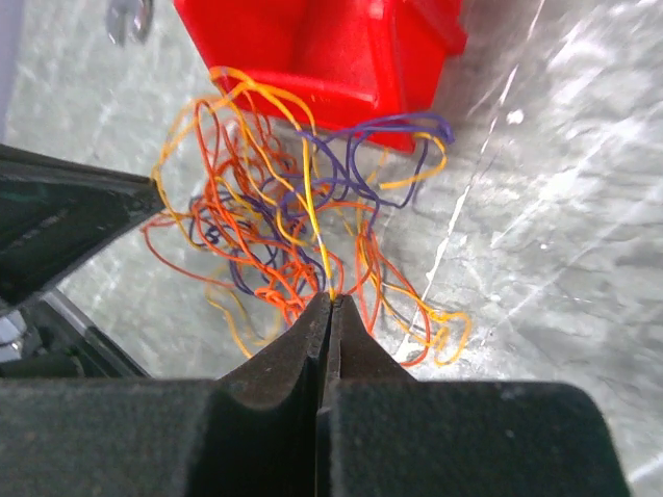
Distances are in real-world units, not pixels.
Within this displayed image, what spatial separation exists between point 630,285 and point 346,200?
0.469ft

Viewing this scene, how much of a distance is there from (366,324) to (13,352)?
1.194ft

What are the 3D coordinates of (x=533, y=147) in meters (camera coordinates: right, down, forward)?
(0.091, -0.046, 0.198)

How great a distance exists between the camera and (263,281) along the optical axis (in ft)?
0.955

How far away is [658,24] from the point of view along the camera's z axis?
172mm

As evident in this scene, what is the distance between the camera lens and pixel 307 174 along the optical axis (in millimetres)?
249

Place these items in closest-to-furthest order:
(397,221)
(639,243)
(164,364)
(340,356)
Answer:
(340,356), (639,243), (397,221), (164,364)

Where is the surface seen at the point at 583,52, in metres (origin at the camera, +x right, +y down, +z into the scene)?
(0.108, -0.084, 0.187)

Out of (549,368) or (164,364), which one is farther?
(164,364)

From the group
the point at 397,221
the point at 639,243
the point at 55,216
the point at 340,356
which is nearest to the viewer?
the point at 340,356

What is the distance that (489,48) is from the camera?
0.209 meters

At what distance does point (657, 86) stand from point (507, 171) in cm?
6.5

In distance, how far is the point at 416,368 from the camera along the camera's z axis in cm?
23.2

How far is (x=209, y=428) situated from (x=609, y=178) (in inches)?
7.80

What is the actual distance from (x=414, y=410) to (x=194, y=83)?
1.110ft

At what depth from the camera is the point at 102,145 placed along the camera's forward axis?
0.393 metres

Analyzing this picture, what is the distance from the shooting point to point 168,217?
1.126ft

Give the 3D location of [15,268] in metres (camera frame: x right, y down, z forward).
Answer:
(-0.135, 0.009, 0.196)

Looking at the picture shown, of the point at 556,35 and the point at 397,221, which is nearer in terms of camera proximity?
the point at 556,35

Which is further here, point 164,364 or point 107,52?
point 107,52

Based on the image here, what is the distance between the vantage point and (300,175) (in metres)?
0.269

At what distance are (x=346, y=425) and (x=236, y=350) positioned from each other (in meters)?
0.287

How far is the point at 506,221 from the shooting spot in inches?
8.09
